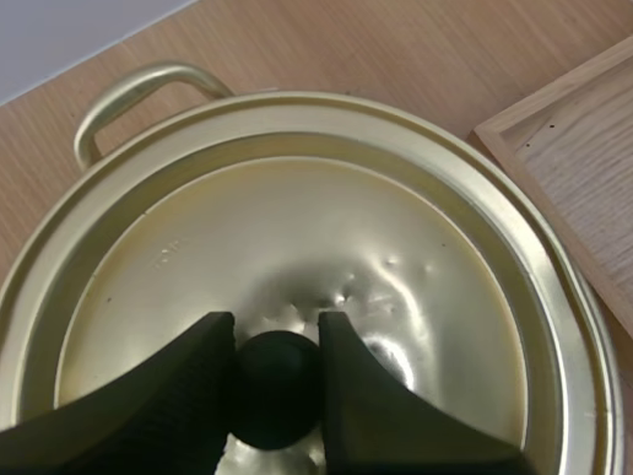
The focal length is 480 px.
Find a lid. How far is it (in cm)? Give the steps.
Pixel: (276, 208)
Edge pixels: (23, 251), (599, 317)
Apparent size = sqrt((599 - 23)^2 + (317 - 251)^2) = 580 px
Actual size: about 16.7 cm
Depth = focal length * actual size / apparent size = 480 * 16.7 / 580 = 13.8 cm
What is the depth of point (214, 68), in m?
0.246
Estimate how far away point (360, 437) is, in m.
0.061
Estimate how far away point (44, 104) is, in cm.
24.4
